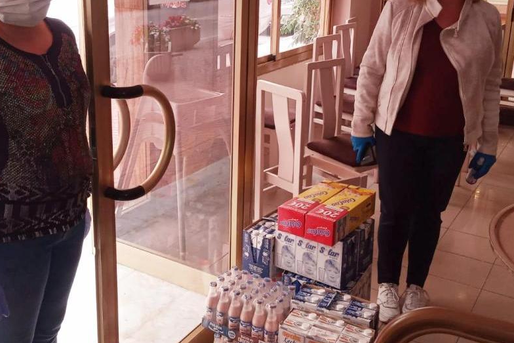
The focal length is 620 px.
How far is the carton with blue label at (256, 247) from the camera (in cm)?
219.3
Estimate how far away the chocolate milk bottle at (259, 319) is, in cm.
192.1
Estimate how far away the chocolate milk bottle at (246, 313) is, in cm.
194.5
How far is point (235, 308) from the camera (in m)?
1.97
